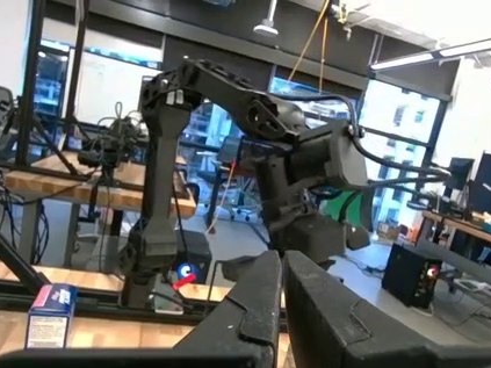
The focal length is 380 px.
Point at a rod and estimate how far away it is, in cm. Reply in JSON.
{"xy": [35, 42], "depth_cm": 173.2}
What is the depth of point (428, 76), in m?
4.61
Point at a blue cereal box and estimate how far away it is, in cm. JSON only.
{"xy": [52, 309], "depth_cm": 43.3}
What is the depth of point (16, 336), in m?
0.56
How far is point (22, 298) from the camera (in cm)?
62.6
